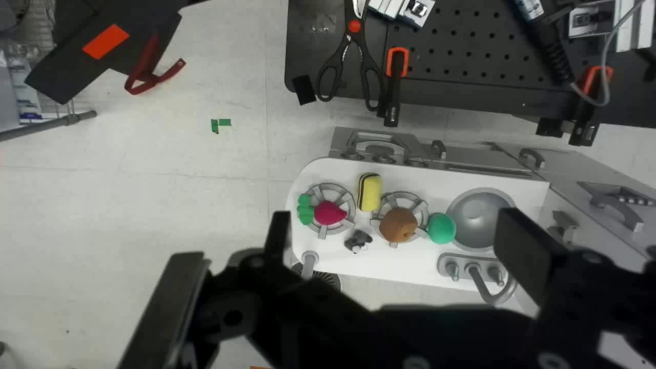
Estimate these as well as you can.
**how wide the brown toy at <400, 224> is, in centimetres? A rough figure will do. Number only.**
8

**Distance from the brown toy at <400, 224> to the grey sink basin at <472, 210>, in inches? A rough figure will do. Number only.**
8

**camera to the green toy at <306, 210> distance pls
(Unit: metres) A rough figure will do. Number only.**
0.87

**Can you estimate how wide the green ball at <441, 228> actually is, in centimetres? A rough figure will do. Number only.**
6

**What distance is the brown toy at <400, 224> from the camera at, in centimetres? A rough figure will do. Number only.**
82

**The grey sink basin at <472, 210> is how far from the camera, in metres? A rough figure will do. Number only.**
0.91

